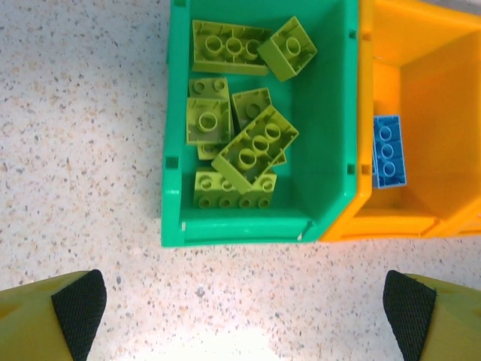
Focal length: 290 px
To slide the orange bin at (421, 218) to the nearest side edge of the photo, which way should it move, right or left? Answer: right
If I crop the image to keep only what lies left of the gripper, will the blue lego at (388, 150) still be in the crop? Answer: no
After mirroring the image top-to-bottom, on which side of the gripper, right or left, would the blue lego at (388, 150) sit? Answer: right
